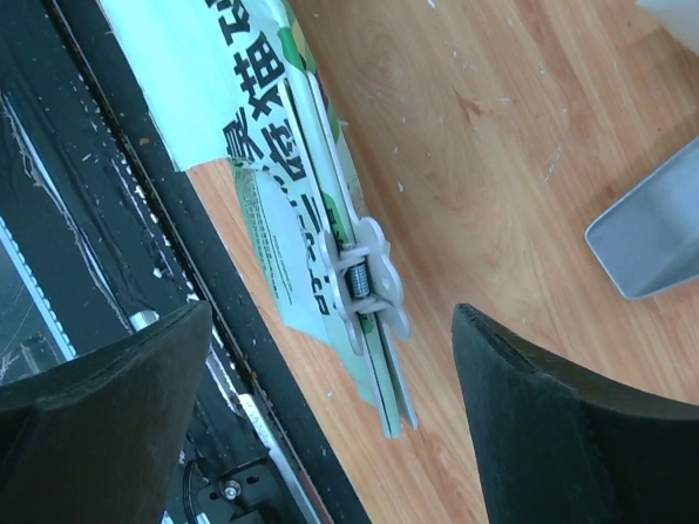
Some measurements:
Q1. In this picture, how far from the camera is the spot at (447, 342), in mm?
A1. That's 333 millimetres.

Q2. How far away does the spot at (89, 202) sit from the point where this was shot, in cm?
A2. Roughly 35.5 centimetres.

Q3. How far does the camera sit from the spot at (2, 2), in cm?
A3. I'd estimate 34.2 centimetres.

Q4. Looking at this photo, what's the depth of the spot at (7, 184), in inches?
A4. Close to 14.1 inches.

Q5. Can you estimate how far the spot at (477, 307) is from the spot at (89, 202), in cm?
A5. About 30.8 centimetres apart.

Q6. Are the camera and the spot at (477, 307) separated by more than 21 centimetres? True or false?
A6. True.

